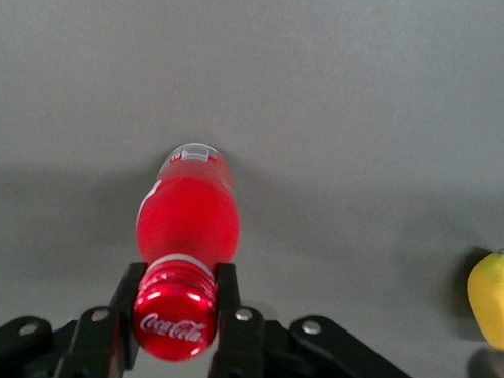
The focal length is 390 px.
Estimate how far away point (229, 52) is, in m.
0.275
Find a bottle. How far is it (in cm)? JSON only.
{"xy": [188, 218], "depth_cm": 17.4}
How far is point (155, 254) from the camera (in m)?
0.159
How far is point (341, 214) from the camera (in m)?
0.296
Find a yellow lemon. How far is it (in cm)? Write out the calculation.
Pixel: (494, 277)
Edges: (493, 253), (493, 346)
Size in pixels = 346 - 253 = 93 px
Actual size ~ 6.7 cm
Distance from the camera = focal length * actual size / size in pixels = 390 * 6.7 / 93 = 28.1 cm
